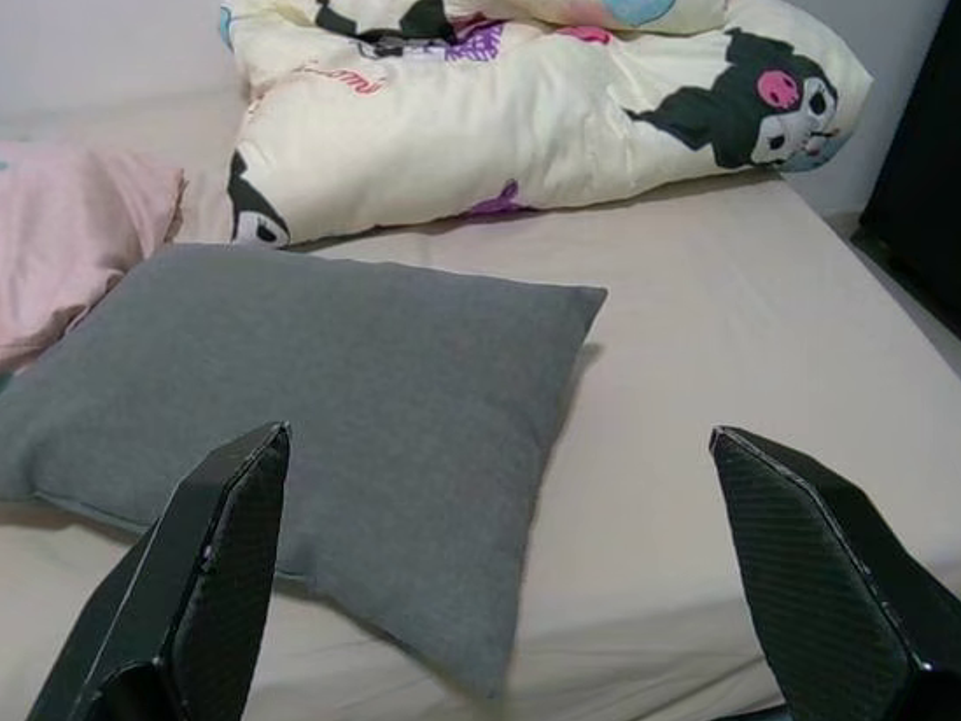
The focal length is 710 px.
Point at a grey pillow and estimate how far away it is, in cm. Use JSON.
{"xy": [324, 399], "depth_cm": 43.9}
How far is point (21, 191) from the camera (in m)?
0.602
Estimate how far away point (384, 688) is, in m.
0.442
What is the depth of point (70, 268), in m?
0.553
